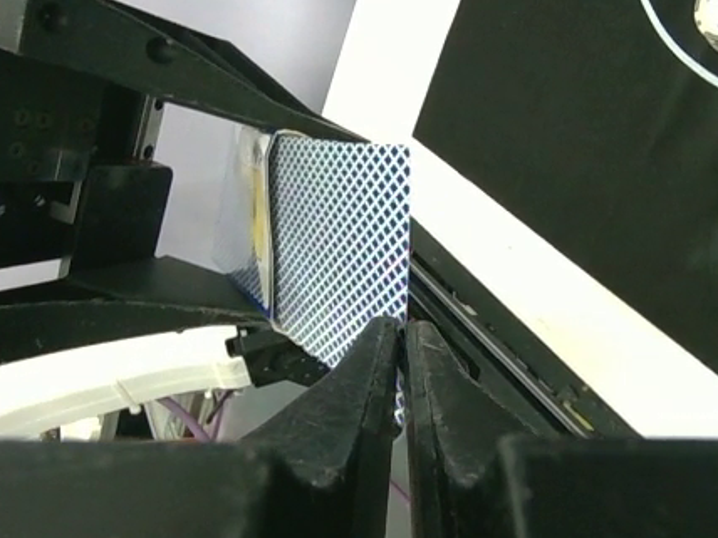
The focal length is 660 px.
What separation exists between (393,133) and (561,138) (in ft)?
0.648

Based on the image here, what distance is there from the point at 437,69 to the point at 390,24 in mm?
93

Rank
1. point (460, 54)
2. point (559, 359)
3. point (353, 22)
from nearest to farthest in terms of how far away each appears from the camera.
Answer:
point (559, 359), point (460, 54), point (353, 22)

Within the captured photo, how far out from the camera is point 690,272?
33.9 cm

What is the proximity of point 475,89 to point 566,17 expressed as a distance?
9.3cm

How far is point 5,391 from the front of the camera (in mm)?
464

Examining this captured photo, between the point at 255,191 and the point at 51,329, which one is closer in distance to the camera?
the point at 51,329

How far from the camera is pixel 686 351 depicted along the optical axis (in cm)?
34.0

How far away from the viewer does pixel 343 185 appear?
6.99 inches

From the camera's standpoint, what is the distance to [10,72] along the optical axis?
194 mm

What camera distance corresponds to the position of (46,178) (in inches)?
8.56

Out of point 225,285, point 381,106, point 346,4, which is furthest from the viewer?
point 346,4

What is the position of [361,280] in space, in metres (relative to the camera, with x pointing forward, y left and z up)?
(0.172, -0.001, -0.003)

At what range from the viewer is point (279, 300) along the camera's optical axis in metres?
0.225

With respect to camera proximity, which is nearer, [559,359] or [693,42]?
[693,42]

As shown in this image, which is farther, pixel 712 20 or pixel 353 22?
pixel 353 22

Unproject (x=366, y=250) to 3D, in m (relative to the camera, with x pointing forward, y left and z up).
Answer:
(0.170, -0.002, 0.005)

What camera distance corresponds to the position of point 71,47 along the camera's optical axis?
0.188m

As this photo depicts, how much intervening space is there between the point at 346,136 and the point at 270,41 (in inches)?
19.49

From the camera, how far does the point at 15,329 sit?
0.685 ft

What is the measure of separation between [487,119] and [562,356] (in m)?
0.183

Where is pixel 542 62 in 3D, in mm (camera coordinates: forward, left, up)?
(437, -125, 141)

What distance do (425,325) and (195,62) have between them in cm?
12.6
